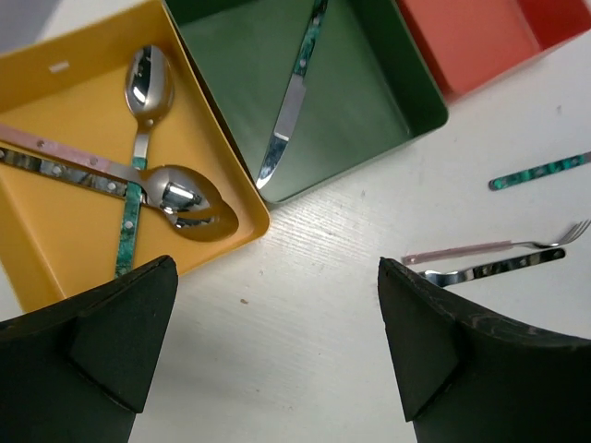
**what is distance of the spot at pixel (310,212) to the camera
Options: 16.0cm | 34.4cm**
34.4cm

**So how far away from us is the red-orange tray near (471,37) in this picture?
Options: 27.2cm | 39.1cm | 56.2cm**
39.1cm

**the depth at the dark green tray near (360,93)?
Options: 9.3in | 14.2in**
14.2in

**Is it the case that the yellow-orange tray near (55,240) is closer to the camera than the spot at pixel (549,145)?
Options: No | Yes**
Yes

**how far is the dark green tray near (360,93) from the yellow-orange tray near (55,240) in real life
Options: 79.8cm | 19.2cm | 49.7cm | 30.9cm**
30.9cm

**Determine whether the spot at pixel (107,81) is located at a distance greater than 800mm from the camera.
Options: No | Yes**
No

